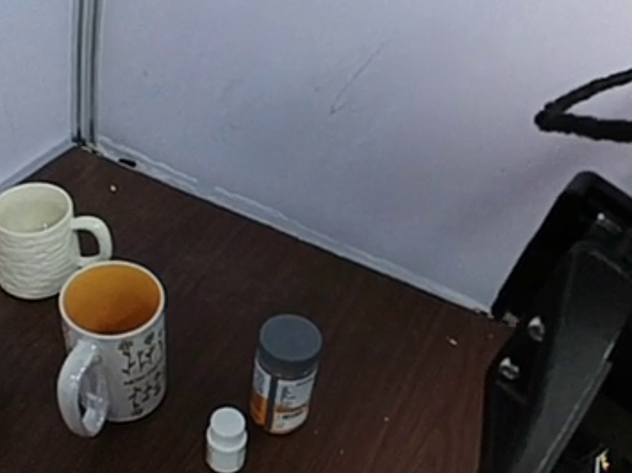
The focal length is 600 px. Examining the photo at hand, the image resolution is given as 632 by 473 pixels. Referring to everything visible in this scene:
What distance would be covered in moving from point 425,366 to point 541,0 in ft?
1.353

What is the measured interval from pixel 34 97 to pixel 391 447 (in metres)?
0.648

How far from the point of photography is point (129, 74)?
0.823 m

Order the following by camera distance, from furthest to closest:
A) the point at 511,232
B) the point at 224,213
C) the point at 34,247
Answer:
1. the point at 224,213
2. the point at 511,232
3. the point at 34,247

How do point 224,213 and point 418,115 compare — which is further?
point 224,213

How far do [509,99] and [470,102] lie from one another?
0.045 meters

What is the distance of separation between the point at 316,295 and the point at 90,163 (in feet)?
1.269

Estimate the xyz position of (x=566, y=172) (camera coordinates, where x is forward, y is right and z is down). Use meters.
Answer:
(0.647, 0.286, -0.077)

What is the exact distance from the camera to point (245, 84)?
76.1cm

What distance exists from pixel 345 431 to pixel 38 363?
0.308 meters

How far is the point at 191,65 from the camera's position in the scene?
776 millimetres

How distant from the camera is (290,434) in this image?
0.534 meters

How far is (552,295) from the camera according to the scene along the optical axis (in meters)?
0.139

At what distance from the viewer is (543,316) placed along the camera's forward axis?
0.140 metres

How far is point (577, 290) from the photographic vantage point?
131 mm

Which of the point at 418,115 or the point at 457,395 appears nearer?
the point at 457,395

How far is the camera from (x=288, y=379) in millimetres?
480

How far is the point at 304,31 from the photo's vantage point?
693 mm

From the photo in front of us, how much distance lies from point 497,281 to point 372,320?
19.8cm

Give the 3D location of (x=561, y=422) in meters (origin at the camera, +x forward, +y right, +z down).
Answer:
(0.118, 0.052, 0.040)

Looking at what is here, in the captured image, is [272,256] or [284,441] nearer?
[284,441]

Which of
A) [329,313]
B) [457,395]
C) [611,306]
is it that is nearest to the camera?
[611,306]

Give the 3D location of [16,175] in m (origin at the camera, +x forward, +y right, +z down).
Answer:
(0.776, -0.421, -0.088)
